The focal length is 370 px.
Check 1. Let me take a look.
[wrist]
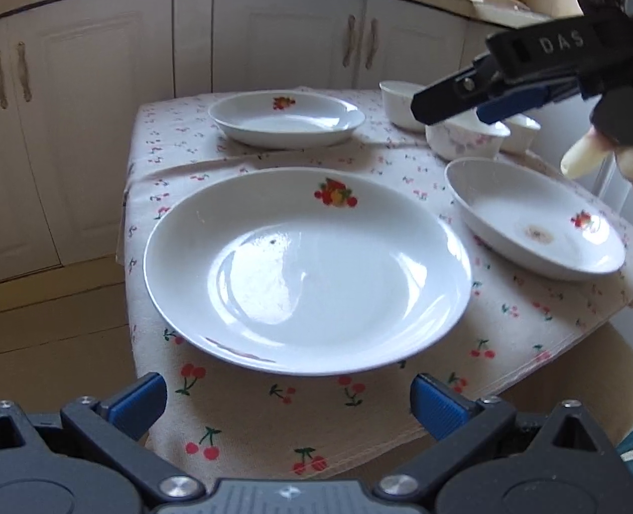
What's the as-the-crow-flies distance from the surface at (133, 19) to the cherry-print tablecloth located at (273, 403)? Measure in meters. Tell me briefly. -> Somewhere around 0.817 m.
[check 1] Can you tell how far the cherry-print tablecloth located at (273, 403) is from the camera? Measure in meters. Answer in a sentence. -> It's roughly 0.156 m from the lens.
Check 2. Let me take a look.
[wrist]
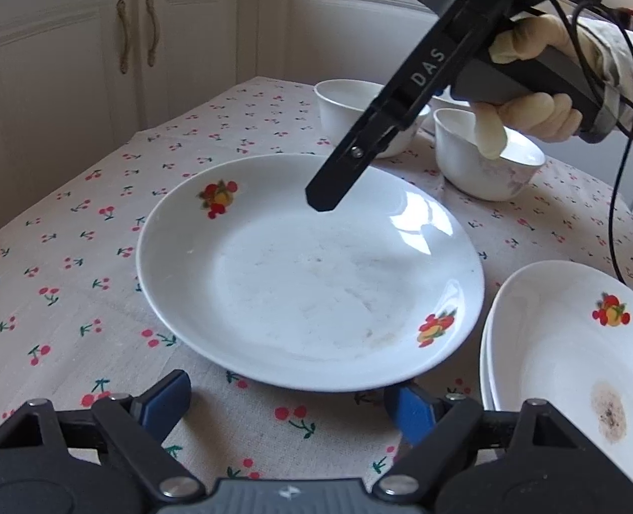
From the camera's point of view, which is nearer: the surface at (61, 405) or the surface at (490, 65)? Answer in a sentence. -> The surface at (61, 405) sits closer.
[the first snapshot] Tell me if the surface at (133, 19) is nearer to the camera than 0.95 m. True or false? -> true
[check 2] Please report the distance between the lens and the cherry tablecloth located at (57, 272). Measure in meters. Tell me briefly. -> Maybe 0.193 m.
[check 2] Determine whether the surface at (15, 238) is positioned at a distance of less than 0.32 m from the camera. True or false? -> true
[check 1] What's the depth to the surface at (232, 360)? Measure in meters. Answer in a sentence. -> It's roughly 0.138 m from the lens.
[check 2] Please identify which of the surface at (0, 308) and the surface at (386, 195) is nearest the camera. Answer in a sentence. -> The surface at (0, 308) is the nearer one.
